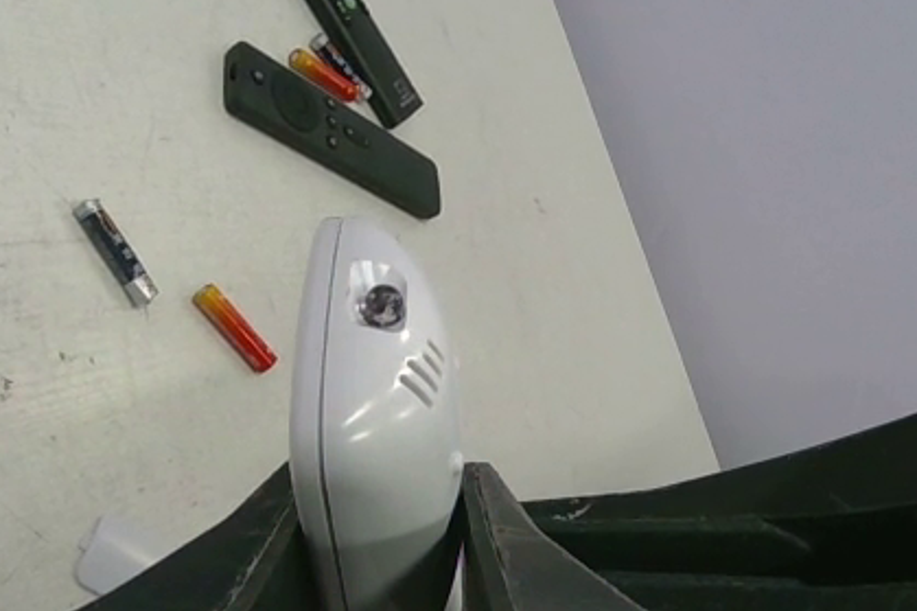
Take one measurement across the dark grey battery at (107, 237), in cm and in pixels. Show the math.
Actual span ≈ 4.4 cm
Edge pixels: (84, 202), (150, 303)
Span in the image = sqrt((150 - 84)^2 + (303 - 202)^2) = 121 px
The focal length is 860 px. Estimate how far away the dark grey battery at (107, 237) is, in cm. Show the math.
Distance from the camera = focal length * actual span / span in the image = 860 * 4.4 / 121 = 31.3 cm
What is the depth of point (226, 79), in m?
0.403
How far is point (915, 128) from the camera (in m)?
0.682
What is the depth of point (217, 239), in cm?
37.4
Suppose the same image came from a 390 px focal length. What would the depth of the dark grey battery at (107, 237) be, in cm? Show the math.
Distance from the camera = focal length * actual span / span in the image = 390 * 4.4 / 121 = 14.2 cm
